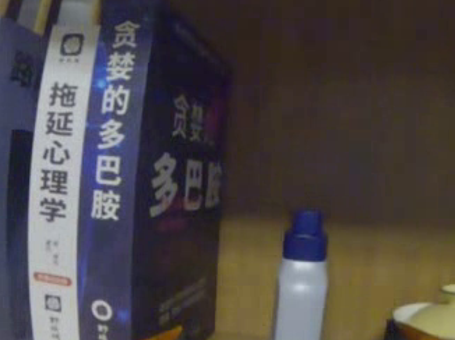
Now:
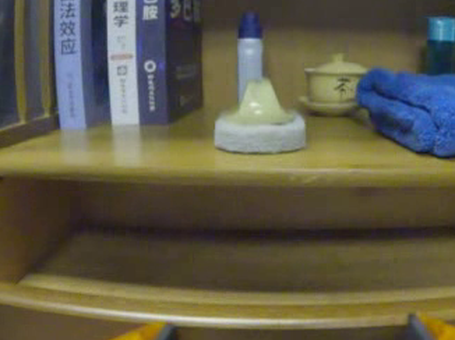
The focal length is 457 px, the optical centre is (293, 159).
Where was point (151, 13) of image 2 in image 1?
[107, 206]
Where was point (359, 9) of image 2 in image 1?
out of view
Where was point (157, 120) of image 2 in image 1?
out of view
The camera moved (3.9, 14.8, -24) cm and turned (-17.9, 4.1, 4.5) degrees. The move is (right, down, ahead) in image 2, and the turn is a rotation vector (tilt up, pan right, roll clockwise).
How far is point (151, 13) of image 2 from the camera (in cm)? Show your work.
Same point in image 1: (107, 206)
Lens distortion: too large to triangulate
Depth by eye ≈ 45.5 cm
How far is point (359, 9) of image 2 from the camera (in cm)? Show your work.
Same point in image 1: out of view, so can't triangulate
Depth by eye ≈ 60.7 cm
